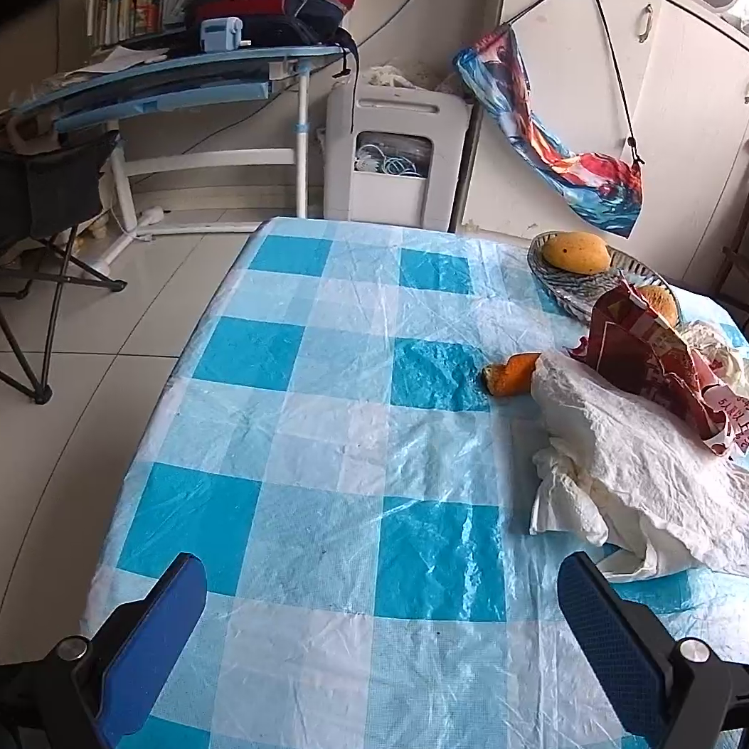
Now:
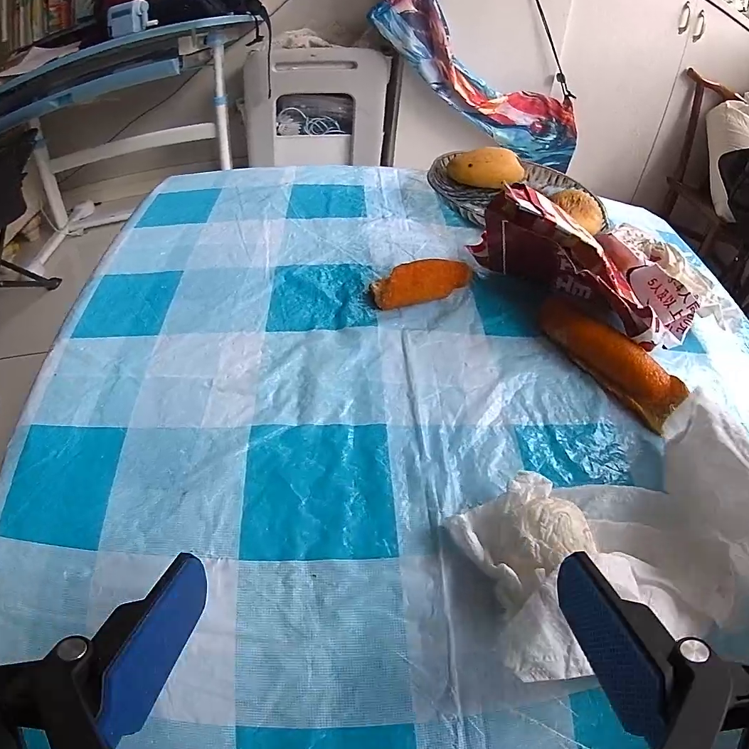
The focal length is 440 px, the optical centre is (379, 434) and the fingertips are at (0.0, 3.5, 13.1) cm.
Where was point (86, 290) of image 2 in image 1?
[202, 328]
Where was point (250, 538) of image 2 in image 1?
[384, 598]
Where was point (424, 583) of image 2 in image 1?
[524, 644]
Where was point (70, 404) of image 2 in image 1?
[198, 448]
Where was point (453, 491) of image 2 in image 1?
[550, 569]
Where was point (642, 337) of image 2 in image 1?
[714, 440]
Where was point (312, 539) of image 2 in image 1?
[437, 602]
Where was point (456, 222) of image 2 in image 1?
[551, 309]
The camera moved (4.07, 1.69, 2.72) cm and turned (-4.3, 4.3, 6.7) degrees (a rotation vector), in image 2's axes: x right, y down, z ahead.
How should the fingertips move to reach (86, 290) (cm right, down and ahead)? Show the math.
Same point in image 1: (202, 328)
Lens distortion: too large to triangulate
Depth by eye ≈ 21.0 cm
Right of the camera ≈ -17.5 cm
Down from the camera ≈ -8.6 cm
Offset = (right, down, depth) − fingertips = (-17.5, -8.6, 21.0) − (0.0, 3.5, 13.1) = (-17.5, -12.1, 7.9) cm
Is that point where the fingertips would close? no
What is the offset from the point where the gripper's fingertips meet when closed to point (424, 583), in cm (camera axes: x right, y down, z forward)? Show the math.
Same point in image 1: (524, 644)
Lens distortion: too large to triangulate
Depth by eye ≈ 14.0 cm
Right of the camera ≈ 1.5 cm
Down from the camera ≈ 5.0 cm
Offset = (right, down, depth) − fingertips = (1.5, 5.0, 14.0) − (0.0, 3.5, 13.1) = (1.5, 1.5, 0.9) cm
Is that point where the fingertips would close? maybe
